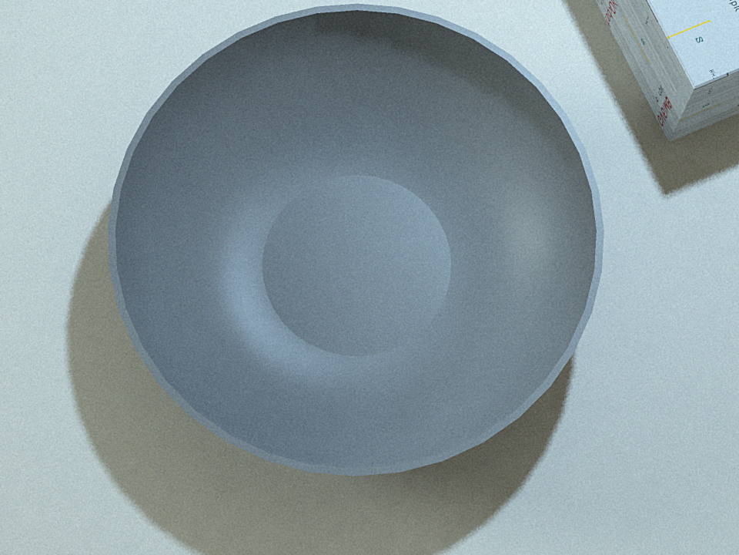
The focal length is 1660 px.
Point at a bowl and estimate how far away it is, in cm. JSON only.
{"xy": [356, 240], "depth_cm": 70.5}
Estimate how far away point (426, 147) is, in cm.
71.3
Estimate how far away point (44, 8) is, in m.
0.741
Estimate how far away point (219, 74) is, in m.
0.690
